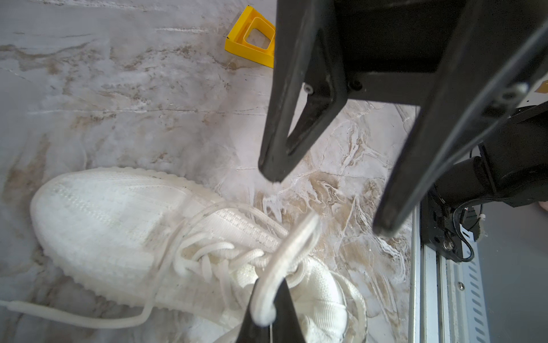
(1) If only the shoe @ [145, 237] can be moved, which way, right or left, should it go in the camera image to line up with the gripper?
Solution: right
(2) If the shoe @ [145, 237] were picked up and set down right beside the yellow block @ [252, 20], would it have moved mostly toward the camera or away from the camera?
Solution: away from the camera
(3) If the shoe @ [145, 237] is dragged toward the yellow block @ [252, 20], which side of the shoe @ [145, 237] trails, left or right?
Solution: left
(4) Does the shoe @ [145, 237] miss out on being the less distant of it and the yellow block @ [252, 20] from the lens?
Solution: no
